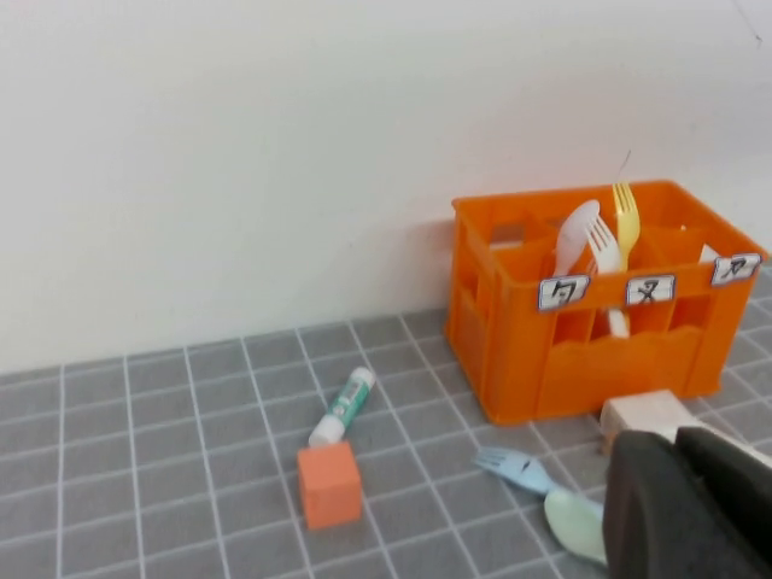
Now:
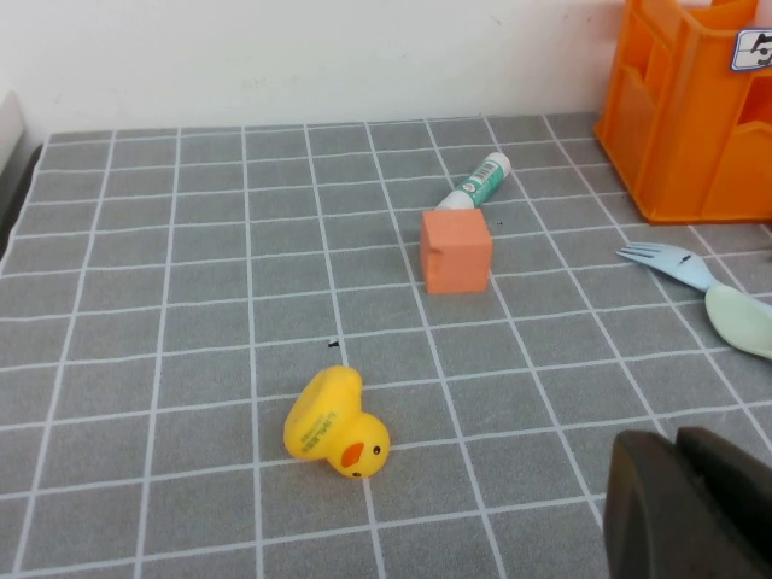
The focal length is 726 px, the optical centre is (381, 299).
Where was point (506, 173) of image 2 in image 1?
[371, 385]
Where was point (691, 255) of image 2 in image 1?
[531, 460]
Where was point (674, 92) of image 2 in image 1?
[497, 325]
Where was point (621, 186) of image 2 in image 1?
[469, 386]
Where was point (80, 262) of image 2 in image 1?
out of view
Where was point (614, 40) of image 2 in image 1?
[451, 250]
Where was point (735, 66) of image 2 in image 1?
[541, 307]
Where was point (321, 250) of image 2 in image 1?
[207, 491]
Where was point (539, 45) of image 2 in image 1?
[388, 260]
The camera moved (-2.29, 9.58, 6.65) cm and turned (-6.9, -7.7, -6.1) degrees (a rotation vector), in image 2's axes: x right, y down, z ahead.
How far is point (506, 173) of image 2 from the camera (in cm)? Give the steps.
Same point in image 1: (371, 385)
Lens distortion: small
Corrected for the turn = (371, 385) rotated by (6.9, 7.7, 6.1) degrees = (464, 301)
Disparity in y = 301 − 173 = 128 px
Pixels from centre = 301 − 299 = 2 px
Depth = (focal length × move down − pixels from centre × move ahead) ÷ disparity = (726 × 9.58 − 2 × 6.65) ÷ 128 = (6955.08 − 13.3) ÷ 128 = 6941.78 ÷ 128 = 54.2 cm
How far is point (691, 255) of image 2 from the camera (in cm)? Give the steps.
Same point in image 1: (531, 460)
Lens distortion: small
Corrected for the turn = (531, 460) rotated by (6.9, 7.7, 6.1) degrees = (618, 395)
Disparity in y = 395 − 255 = 140 px
Pixels from centre = 395 − 299 = 96 px
Depth = (focal length × move down − pixels from centre × move ahead) ÷ disparity = (726 × 9.58 − 96 × 6.65) ÷ 140 = (6955.08 − 638.4) ÷ 140 = 6316.68 ÷ 140 = 45.1 cm
